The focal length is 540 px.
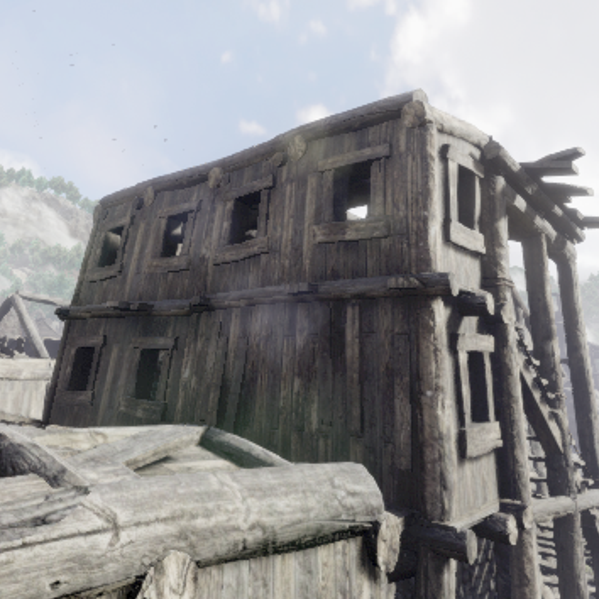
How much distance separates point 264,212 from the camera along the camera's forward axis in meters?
9.30

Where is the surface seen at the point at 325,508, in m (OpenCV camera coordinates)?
(0.19, 1.50, 4.26)

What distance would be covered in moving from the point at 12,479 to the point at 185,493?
4.39ft

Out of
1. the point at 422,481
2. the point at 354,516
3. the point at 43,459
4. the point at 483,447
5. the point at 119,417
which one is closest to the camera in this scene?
the point at 43,459

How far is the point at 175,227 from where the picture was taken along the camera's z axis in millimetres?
11463

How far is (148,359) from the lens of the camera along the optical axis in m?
10.9

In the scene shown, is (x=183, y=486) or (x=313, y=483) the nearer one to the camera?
(x=183, y=486)

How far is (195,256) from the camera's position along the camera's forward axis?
1043 cm

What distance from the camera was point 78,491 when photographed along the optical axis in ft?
9.94

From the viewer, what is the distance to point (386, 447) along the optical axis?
7.08m

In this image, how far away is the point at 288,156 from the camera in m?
9.25

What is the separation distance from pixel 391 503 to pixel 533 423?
4.05 m

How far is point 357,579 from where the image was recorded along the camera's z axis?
4599mm

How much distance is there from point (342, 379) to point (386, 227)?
7.16 ft

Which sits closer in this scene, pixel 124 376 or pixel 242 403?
pixel 242 403

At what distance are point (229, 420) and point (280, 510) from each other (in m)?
4.89

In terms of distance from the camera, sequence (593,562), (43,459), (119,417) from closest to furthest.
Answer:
(43,459) < (119,417) < (593,562)

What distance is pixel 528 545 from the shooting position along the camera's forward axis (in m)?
7.99

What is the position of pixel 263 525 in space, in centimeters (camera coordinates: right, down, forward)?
(-23, 141, 373)

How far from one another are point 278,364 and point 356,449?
5.79 feet

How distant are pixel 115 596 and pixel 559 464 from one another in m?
8.92

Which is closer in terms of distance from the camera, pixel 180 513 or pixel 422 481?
pixel 180 513

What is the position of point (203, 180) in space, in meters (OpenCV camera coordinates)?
(-1.96, -2.48, 10.84)
